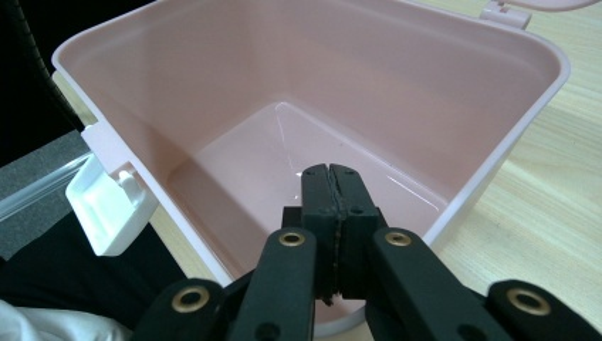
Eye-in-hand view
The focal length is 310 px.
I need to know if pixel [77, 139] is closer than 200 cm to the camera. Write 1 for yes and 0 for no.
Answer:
1
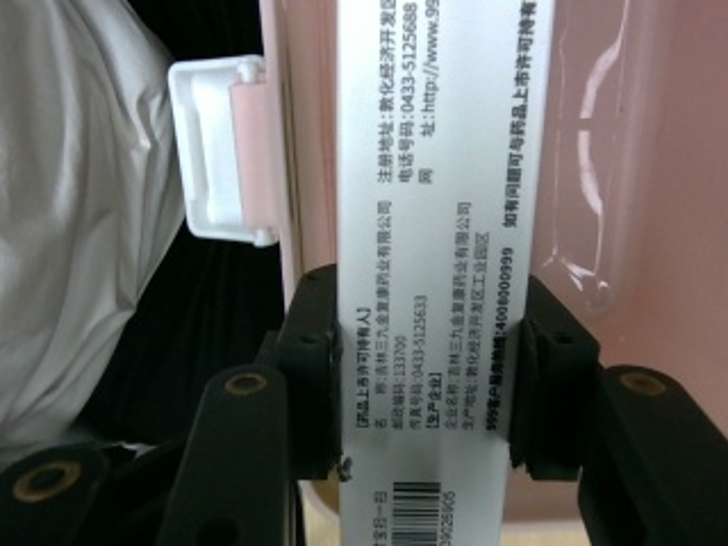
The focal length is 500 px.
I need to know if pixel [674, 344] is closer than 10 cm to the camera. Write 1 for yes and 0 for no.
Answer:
0
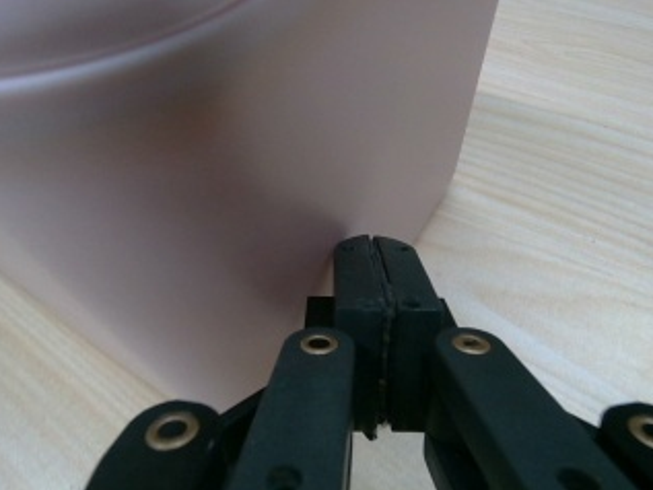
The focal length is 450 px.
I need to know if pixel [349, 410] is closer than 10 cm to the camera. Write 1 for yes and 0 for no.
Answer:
1
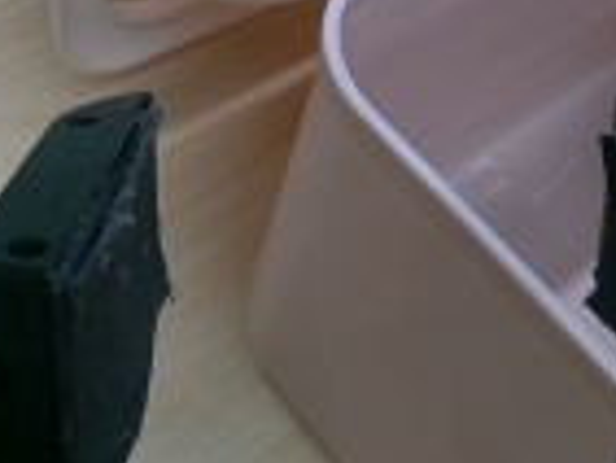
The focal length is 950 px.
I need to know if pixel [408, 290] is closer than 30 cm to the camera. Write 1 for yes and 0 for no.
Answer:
1
